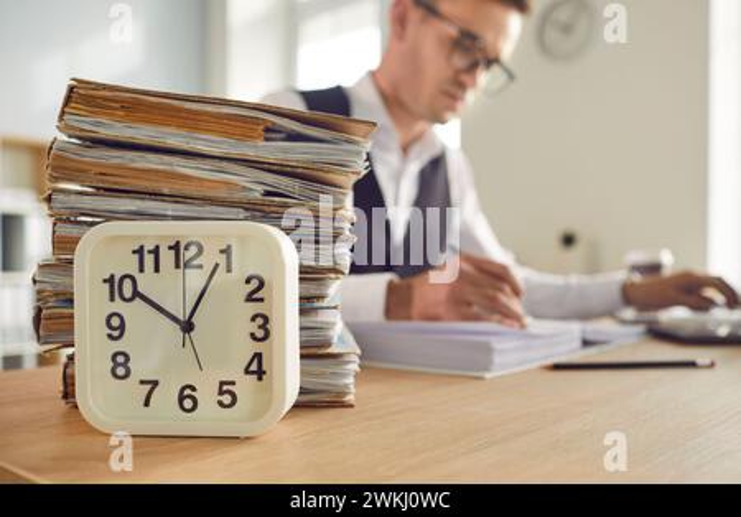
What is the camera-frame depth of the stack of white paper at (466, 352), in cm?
74.2
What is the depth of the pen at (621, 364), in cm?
73.7
